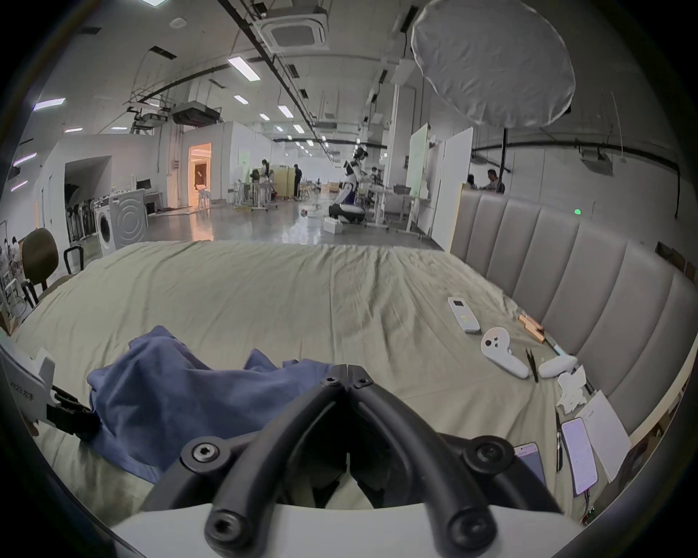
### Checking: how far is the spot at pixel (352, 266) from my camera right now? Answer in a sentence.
The z-distance from the camera to the spot at pixel (352, 266) is 72 cm.

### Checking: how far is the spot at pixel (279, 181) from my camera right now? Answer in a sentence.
The z-distance from the camera to the spot at pixel (279, 181) is 623 cm.

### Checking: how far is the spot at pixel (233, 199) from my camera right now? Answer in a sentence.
The z-distance from the camera to the spot at pixel (233, 199) is 578 cm.

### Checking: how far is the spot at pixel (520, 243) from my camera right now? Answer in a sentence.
The z-distance from the camera to the spot at pixel (520, 243) is 53 cm.

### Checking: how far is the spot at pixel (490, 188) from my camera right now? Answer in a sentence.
The z-distance from the camera to the spot at pixel (490, 188) is 316 cm.

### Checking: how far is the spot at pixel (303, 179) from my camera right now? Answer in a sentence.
The z-distance from the camera to the spot at pixel (303, 179) is 643 cm.

